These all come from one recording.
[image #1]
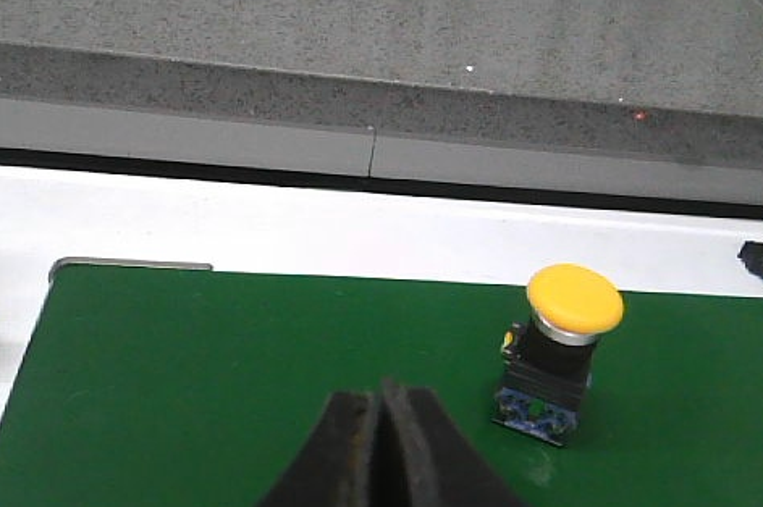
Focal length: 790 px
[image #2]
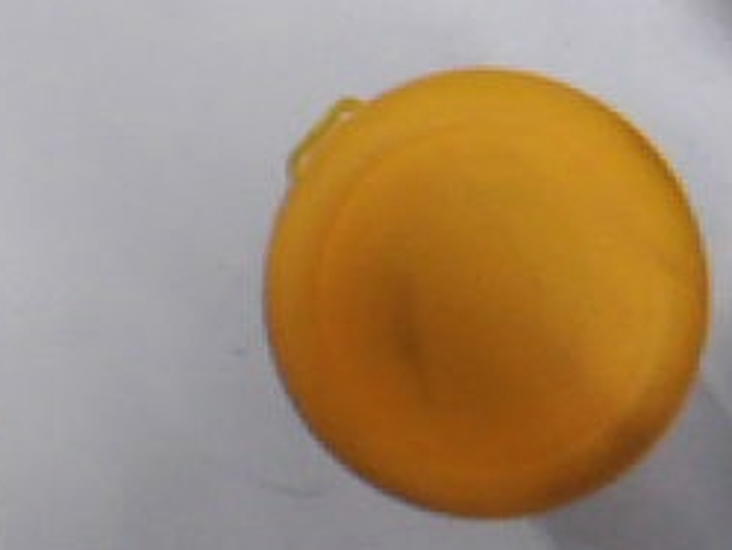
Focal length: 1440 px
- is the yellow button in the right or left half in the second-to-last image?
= right
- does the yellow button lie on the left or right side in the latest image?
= right
